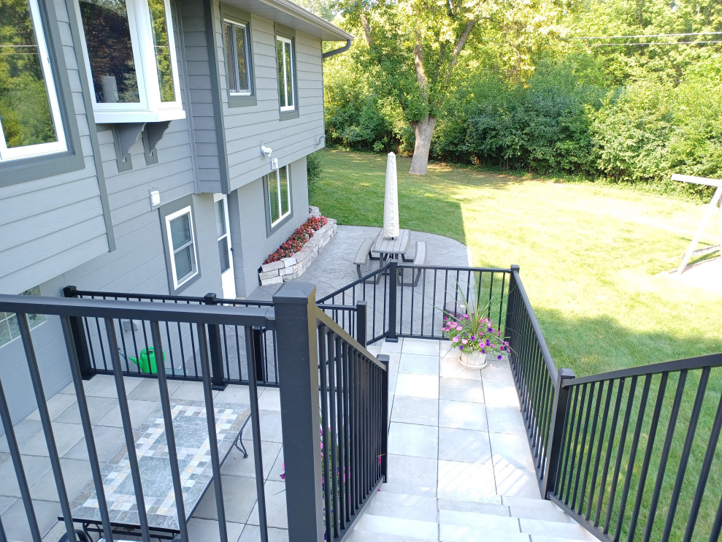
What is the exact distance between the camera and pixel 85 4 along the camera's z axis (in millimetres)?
4639

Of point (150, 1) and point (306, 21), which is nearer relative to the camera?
point (150, 1)

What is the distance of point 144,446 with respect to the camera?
353 cm

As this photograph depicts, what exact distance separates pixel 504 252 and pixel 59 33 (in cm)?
895

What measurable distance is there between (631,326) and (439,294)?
2927 mm

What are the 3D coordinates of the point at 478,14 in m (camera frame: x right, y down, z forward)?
(3.74, -8.16, 16.28)

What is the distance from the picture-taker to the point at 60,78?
3.79 meters

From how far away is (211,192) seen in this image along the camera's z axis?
7135mm

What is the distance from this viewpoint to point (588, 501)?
9.80 feet

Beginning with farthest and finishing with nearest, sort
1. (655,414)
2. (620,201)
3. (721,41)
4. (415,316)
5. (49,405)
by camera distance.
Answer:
(721,41), (620,201), (415,316), (49,405), (655,414)

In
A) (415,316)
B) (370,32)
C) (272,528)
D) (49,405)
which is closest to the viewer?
(272,528)

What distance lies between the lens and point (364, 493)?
3.16 metres

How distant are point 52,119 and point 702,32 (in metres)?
29.3

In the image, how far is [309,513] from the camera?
136 centimetres

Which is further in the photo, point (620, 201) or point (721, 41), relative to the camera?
point (721, 41)

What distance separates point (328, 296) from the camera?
227 inches

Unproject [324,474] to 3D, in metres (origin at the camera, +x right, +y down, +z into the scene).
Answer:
(-0.14, 0.76, 1.91)

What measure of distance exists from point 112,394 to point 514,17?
16.1m

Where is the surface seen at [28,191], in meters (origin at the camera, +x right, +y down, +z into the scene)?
(-2.37, -0.57, 3.65)

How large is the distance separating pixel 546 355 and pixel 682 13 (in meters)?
30.0

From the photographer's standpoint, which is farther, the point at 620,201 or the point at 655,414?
the point at 620,201

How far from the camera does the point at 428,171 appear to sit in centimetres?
2158

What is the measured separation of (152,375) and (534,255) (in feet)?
26.4
